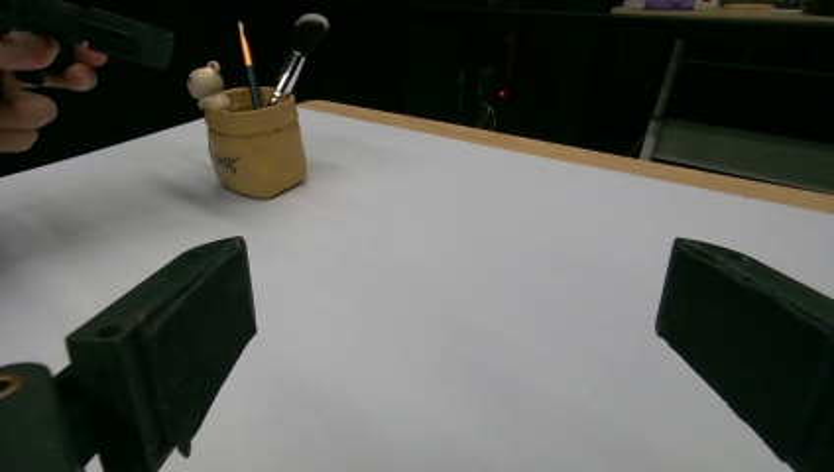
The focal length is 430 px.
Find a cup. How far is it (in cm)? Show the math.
Position in the image: (256, 146)
Opposite edges: (209, 151), (300, 134)
Apparent span = sqrt((300 - 209)^2 + (151 - 134)^2) = 93 px
Real span: about 7.8 cm
Distance from the camera = focal length * real span / apparent span = 430 * 7.8 / 93 = 36.1 cm
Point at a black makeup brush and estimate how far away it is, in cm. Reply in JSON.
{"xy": [311, 24], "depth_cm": 34.6}
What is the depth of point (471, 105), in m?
1.921
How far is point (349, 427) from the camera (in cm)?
18.4
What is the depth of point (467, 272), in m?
0.275
